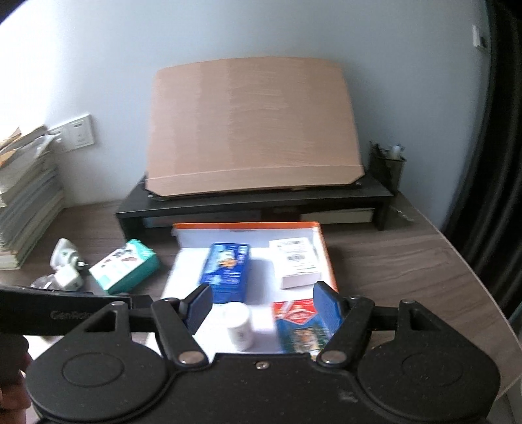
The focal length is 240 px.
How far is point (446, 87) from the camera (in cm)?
45.0
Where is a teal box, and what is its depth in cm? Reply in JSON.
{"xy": [126, 269], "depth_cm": 32.0}
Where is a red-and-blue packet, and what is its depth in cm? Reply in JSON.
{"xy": [302, 326], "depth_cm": 25.4}
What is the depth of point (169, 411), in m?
0.04
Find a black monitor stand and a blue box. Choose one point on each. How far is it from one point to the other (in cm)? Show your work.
Black monitor stand: at (254, 204), depth ≈ 37.7 cm
Blue box: at (227, 272), depth ≈ 30.9 cm
Gap across the image ≈ 10.1 cm
Depth gap = 37.7 - 30.9 = 6.8 cm
Distance = √(gap across the image² + depth gap²) = √(10.1² + 6.8²) = 12.2 cm
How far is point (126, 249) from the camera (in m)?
0.36
